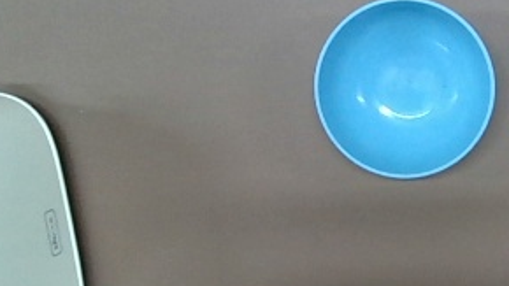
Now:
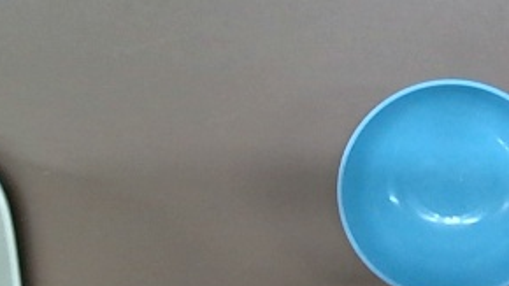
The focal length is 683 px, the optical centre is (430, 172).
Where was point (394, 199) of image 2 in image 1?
[361, 100]
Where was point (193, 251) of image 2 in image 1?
[206, 165]
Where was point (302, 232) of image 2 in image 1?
[293, 141]
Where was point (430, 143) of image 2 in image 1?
[388, 55]
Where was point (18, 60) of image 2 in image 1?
[51, 20]
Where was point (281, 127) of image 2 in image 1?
[268, 55]
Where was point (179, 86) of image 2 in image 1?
[183, 29]
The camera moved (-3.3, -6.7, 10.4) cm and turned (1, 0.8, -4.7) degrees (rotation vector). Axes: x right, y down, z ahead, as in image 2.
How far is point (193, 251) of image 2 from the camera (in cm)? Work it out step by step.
In image 1: (206, 165)
Lens distortion: small
Corrected for the turn = (206, 165) rotated by (-1, -0.8, 4.7) degrees = (196, 158)
Disparity in y = 158 - 251 = -93 px
Pixels from centre = 158 - 172 = -14 px
Depth = (focal length × move down - pixels from centre × move ahead) / disparity = (683 × (-6.7) - (-14) × 10.4) / (-93) = (-4576.1 - (-145.6)) / (-93) = -4430.5 / (-93) = 47.6 cm
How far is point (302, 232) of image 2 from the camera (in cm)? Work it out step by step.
In image 1: (293, 141)
Lens distortion: small
Corrected for the turn = (293, 141) rotated by (-1, -0.8, 4.7) degrees = (286, 141)
Disparity in y = 141 - 232 = -91 px
Pixels from centre = 141 - 172 = -31 px
Depth = (focal length × move down - pixels from centre × move ahead) / disparity = (683 × (-6.7) - (-31) × 10.4) / (-91) = (-4576.1 - (-322.4)) / (-91) = -4253.7 / (-91) = 46.7 cm
